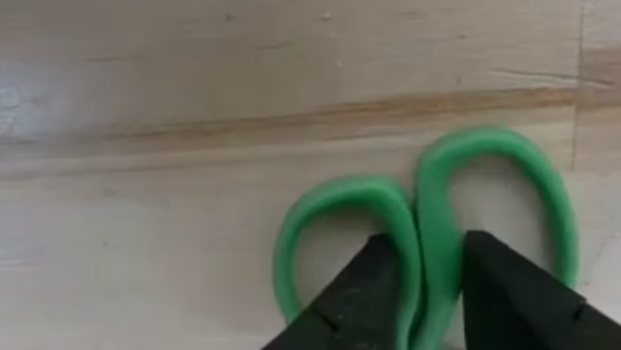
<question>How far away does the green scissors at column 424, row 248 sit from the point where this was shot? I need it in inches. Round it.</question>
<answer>4 in</answer>
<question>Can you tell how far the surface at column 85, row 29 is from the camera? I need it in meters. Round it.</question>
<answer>0.10 m</answer>
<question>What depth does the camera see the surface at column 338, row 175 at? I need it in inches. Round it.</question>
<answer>4 in</answer>
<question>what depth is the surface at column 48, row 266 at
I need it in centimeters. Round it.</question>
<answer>12 cm</answer>
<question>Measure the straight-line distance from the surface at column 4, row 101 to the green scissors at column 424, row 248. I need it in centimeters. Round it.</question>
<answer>8 cm</answer>
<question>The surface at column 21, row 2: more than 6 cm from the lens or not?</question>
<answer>yep</answer>
